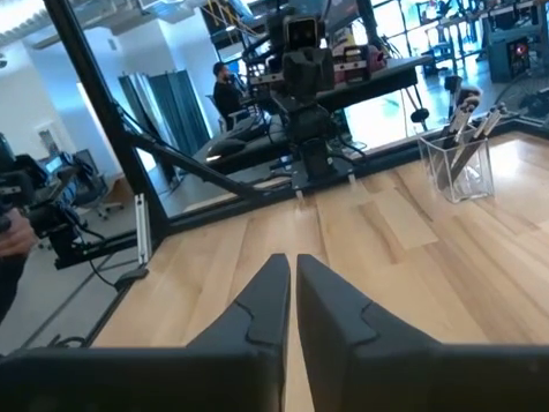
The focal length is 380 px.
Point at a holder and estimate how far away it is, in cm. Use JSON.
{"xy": [457, 162], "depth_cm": 51.2}
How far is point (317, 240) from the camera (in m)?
0.553
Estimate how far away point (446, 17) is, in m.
3.788
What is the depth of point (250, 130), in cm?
118.2
